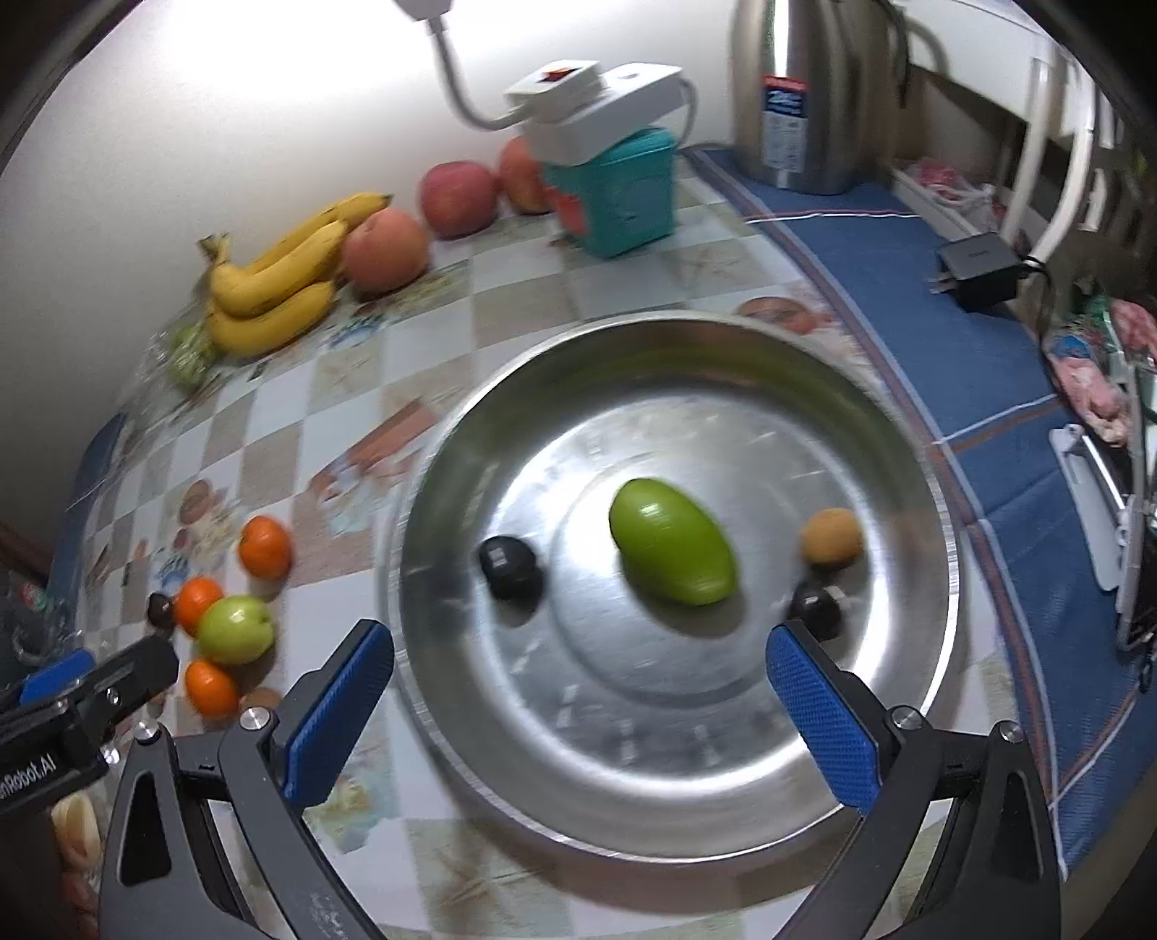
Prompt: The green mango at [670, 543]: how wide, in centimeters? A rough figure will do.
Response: 4 cm.

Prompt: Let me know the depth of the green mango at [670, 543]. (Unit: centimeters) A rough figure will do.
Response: 15 cm.

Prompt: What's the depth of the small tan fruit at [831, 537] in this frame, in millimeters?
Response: 154 mm.

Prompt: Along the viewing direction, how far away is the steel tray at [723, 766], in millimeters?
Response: 139 mm.

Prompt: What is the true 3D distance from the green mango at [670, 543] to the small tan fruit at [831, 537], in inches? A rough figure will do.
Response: 3 in.

